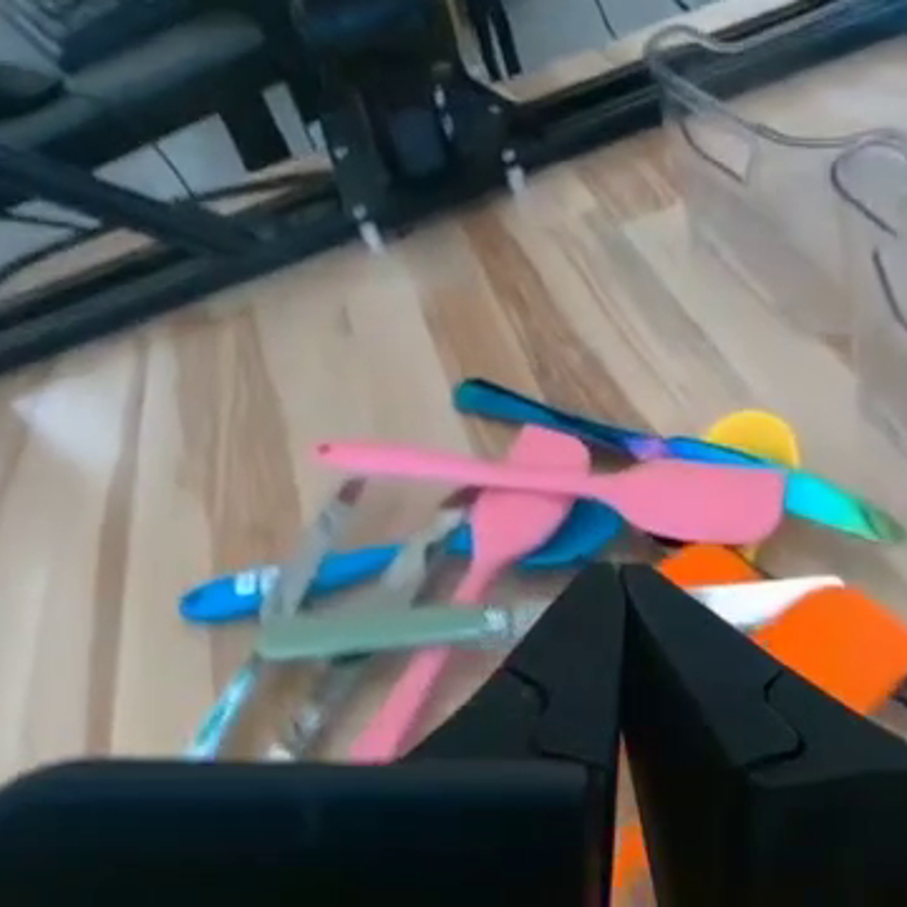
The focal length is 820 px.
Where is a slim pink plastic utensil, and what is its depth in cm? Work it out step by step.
Position in the image: (696, 502)
Endpoints: (324, 462), (783, 510)
Size in pixels = sqrt((783 - 324)**2 + (510 - 462)**2) = 462 px
True size ~ 19.6 cm
Distance from the camera = focal length * true size / size in pixels = 820 * 19.6 / 462 = 34.8 cm
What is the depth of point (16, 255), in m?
0.632
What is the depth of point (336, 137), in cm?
62.1
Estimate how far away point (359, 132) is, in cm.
60.6
